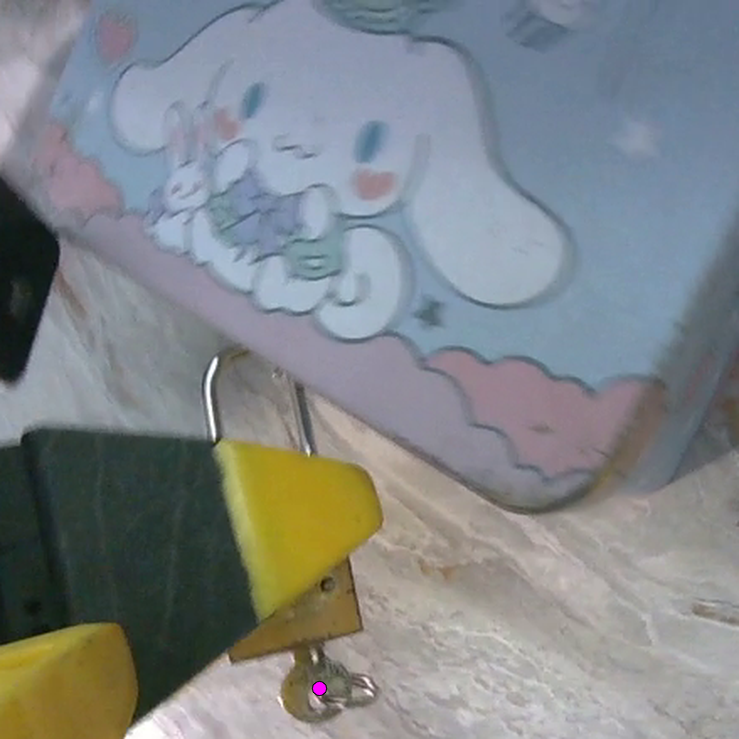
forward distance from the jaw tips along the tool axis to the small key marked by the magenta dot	21 mm
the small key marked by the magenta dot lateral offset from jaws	left 27 mm
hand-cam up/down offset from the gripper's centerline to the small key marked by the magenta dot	down 32 mm
